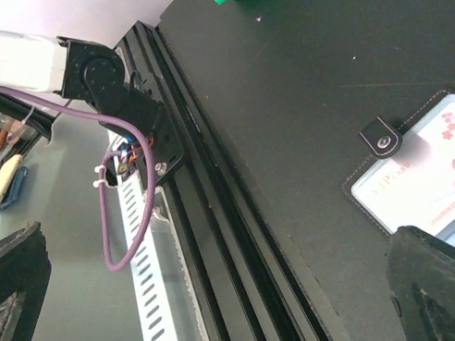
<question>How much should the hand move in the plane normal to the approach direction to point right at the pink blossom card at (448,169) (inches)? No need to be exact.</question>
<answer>It's 6 inches right and 2 inches down.</answer>
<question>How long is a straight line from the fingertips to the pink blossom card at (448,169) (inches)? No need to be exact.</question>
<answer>7 inches away.</answer>
